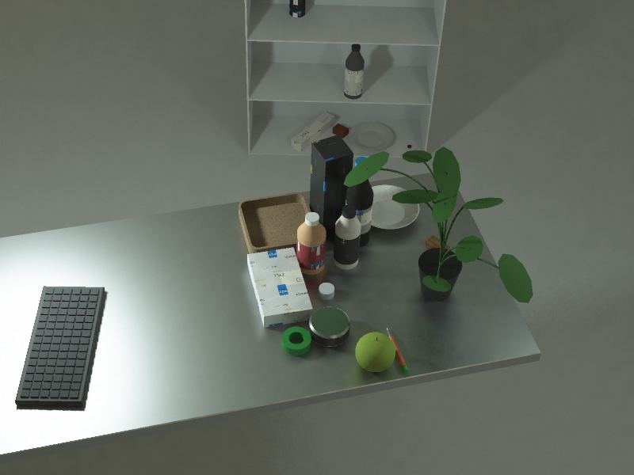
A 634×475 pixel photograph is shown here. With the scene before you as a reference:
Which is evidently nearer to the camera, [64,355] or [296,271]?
[64,355]

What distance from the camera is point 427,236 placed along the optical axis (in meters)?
2.404

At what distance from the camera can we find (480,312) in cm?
224.8

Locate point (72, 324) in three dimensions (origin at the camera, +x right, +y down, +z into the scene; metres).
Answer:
(-0.504, 0.179, 2.172)

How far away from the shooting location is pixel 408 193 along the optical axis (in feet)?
7.034

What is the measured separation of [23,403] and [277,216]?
28.32 inches

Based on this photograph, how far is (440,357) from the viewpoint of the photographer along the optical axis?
216.0cm

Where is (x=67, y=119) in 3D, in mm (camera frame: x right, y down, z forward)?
(-918, -433, 3877)

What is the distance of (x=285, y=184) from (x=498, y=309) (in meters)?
1.534

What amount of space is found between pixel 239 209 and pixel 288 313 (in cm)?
33.3

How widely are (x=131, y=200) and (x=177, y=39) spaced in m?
0.946

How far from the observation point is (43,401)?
6.694ft

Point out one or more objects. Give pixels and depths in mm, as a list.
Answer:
- can [329,326]: 2164 mm

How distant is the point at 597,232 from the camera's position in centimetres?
354.2

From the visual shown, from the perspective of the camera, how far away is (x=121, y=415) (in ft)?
6.689

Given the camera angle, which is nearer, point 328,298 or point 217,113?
point 328,298

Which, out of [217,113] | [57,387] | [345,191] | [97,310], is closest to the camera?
[57,387]

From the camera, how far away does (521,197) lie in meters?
3.652
